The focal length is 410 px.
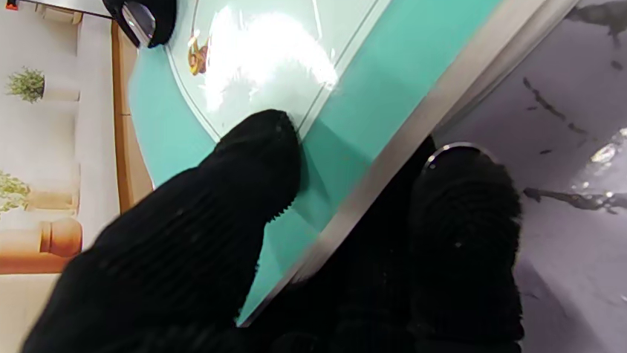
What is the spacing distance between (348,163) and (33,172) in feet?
2.388

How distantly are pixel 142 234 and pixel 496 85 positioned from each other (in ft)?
0.288

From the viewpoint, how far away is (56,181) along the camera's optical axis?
0.661 m

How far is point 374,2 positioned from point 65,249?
64.3 cm

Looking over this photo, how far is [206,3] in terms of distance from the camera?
0.164 m

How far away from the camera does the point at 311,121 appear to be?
118 mm

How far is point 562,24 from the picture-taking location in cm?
9.0

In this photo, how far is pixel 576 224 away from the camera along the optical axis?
86 millimetres

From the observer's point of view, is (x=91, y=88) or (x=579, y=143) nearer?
(x=579, y=143)

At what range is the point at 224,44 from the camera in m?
0.157

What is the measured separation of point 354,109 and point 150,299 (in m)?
0.068

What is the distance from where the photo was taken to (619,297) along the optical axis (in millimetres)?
79

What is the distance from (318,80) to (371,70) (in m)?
0.019

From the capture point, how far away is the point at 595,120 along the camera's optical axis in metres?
0.084

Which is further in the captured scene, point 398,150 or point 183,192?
point 398,150

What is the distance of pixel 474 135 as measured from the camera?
0.353 feet

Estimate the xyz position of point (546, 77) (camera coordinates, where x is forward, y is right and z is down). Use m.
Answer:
(0.093, 0.051, -0.022)

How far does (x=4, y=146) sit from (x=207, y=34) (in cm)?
69.7

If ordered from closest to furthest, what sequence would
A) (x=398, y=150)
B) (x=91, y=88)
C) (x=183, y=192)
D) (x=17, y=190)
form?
1. (x=183, y=192)
2. (x=398, y=150)
3. (x=17, y=190)
4. (x=91, y=88)

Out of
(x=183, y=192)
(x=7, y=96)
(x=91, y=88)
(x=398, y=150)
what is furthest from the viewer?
(x=91, y=88)

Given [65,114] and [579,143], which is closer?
[579,143]

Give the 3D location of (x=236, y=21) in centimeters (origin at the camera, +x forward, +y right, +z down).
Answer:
(15.0, -2.9, -5.7)

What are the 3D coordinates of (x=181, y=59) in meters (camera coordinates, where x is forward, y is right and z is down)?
(0.183, -0.060, -0.053)
